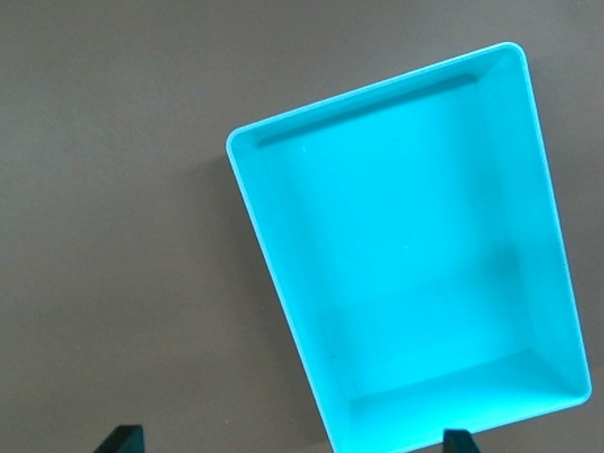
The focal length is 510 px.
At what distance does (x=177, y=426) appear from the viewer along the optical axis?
1.856 feet

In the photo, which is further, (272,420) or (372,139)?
(272,420)

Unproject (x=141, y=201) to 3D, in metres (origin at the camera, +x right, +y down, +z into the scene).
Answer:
(-0.161, -0.025, 0.524)

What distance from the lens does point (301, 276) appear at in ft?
1.704

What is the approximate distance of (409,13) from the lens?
0.481m

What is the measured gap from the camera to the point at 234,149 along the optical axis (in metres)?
0.410

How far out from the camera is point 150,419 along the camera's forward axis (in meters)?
0.566

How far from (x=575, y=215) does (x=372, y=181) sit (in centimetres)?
21.3

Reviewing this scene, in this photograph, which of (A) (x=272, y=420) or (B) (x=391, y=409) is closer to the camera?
(B) (x=391, y=409)

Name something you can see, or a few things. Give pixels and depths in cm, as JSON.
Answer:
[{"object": "bin", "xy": [412, 268], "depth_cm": 51.9}]

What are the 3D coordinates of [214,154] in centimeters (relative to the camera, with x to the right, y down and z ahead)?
(-8.5, -7.1, 51.2)

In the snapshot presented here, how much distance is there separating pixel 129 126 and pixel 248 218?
14.6cm

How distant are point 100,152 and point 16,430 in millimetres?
331

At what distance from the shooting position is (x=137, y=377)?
0.558 m

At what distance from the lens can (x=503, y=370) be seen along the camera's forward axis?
50.9 centimetres

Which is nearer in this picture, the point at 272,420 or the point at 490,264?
the point at 490,264

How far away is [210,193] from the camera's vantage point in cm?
51.9

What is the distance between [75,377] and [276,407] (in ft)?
0.730
